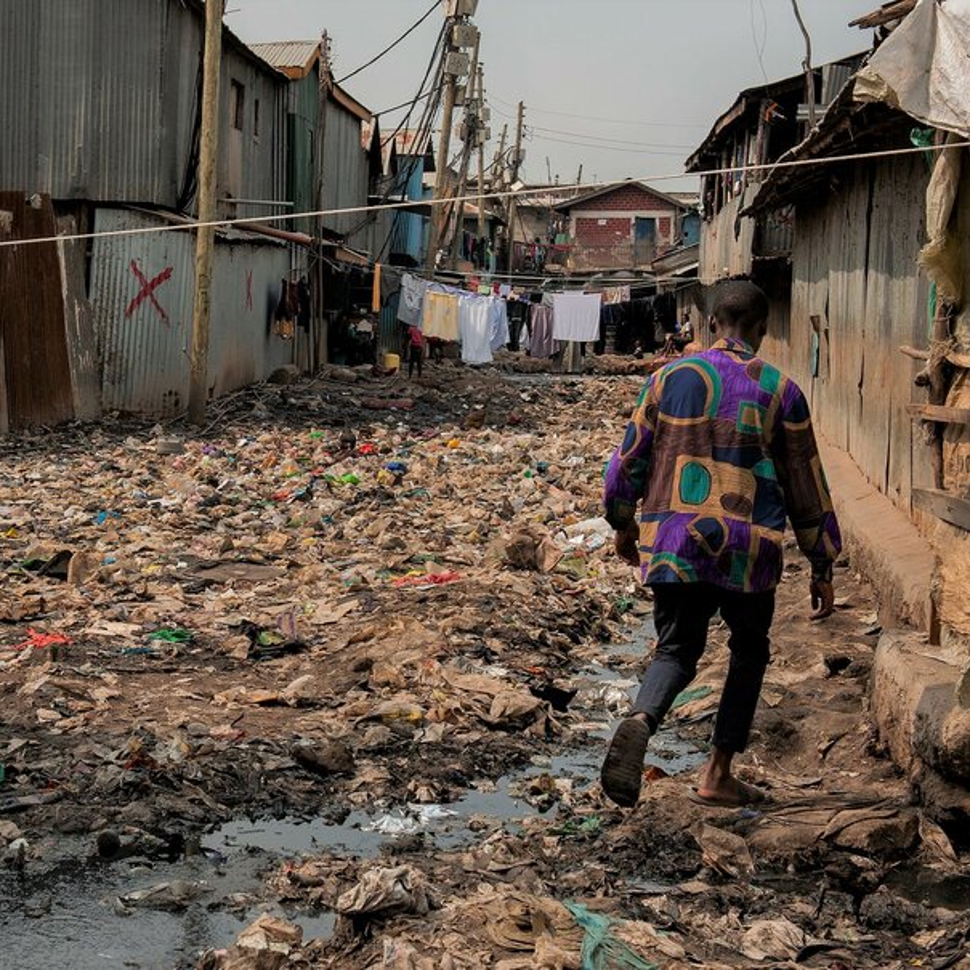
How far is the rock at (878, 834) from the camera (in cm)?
392.0
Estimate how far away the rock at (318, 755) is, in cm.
488.3
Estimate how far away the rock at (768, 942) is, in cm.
336.1
